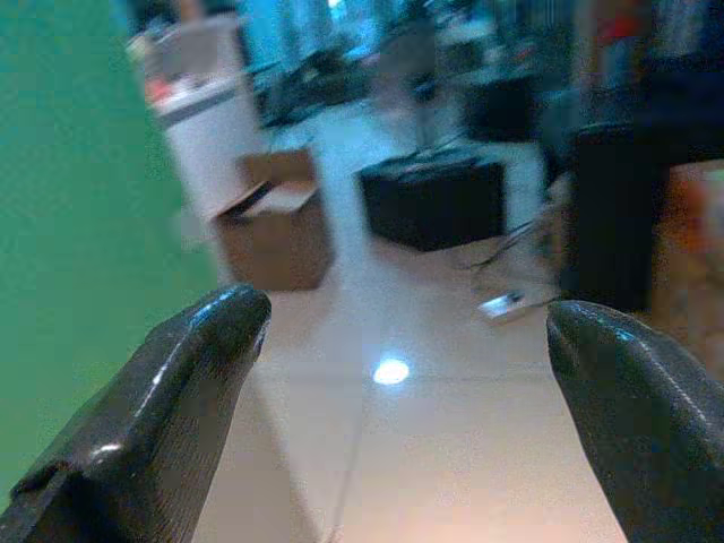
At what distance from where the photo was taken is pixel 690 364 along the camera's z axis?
69mm

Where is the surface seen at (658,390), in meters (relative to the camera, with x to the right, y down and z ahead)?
(0.043, 0.016, 0.066)

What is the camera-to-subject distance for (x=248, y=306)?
9.2cm

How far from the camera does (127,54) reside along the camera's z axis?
379 mm

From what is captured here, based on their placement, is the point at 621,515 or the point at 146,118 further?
the point at 146,118

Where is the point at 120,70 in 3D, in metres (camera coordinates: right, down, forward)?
(-0.199, -0.169, 0.372)

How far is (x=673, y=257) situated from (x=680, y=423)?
1.099 meters

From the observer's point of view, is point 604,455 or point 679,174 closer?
point 604,455

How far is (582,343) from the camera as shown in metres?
0.086

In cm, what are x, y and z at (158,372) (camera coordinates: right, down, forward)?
(-3.0, 1.4, 6.7)

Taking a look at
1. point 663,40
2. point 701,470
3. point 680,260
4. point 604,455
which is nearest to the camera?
point 701,470

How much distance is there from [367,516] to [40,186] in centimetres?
77.9

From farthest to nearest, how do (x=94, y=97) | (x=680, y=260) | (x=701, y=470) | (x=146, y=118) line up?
(x=680, y=260) → (x=146, y=118) → (x=94, y=97) → (x=701, y=470)

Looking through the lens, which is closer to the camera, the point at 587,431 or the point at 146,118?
the point at 587,431

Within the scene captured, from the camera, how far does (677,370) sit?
0.222 feet

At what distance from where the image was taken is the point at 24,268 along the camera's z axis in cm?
29.6

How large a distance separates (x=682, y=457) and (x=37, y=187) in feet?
1.201

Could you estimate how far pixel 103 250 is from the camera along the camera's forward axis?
1.170ft

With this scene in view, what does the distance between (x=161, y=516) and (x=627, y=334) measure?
0.078 metres

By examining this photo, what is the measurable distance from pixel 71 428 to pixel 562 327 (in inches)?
3.37

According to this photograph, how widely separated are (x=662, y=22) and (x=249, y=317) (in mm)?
1392

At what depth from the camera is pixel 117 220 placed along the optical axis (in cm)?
36.9

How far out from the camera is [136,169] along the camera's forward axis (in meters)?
0.389
